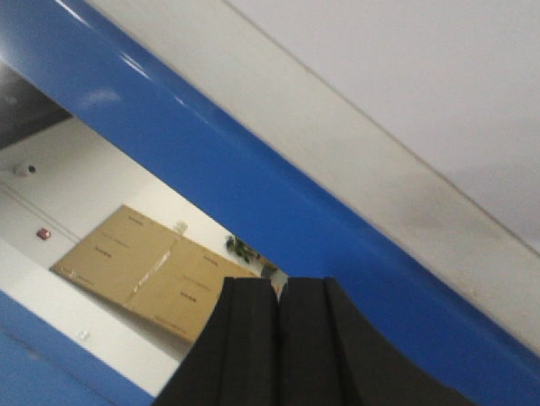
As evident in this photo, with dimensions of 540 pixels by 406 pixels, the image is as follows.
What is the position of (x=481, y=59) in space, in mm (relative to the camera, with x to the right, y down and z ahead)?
(66, -45, 140)

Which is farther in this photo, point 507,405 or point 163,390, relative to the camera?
point 507,405

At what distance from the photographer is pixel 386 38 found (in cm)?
14.9

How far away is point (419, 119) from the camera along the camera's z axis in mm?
161

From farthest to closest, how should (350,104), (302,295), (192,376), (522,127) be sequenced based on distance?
(350,104) → (522,127) → (302,295) → (192,376)

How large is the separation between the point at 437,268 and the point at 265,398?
130mm

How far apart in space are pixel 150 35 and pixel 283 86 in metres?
0.055

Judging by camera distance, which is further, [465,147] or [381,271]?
[381,271]

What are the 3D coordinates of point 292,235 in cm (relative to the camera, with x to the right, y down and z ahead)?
(0.9, 1.4, 18.9)

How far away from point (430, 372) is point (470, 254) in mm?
55

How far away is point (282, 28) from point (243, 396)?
0.426 ft

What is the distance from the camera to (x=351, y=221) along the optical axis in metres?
0.184

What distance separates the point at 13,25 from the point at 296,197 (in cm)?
13.5

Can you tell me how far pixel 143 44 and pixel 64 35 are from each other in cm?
3.2

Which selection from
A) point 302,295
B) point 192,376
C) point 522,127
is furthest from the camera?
point 522,127

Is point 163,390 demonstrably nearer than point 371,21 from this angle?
Yes

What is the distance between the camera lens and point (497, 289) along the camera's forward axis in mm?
181

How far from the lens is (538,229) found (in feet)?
0.540

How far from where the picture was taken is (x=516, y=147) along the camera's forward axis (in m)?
0.150

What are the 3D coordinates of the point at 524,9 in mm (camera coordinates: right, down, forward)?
(72, -55, 126)

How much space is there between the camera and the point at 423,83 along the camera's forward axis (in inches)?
6.03

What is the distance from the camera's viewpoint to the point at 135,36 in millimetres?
177

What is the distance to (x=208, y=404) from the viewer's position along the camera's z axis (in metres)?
0.073
